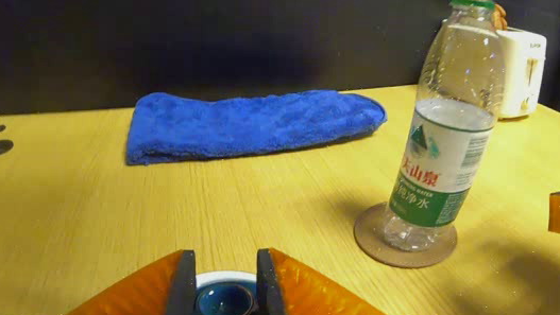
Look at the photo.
By my estimate, point (232, 40) is 0.479 m from the camera.
From the viewpoint of this photo, point (158, 128) is 0.439 m away.
Point (482, 110) lies at roughly 0.193 m from the camera.
Seen from the camera, point (255, 128) lies at a depth of 0.466 m.
Point (297, 36) has a depth from the camera of 0.508 m.
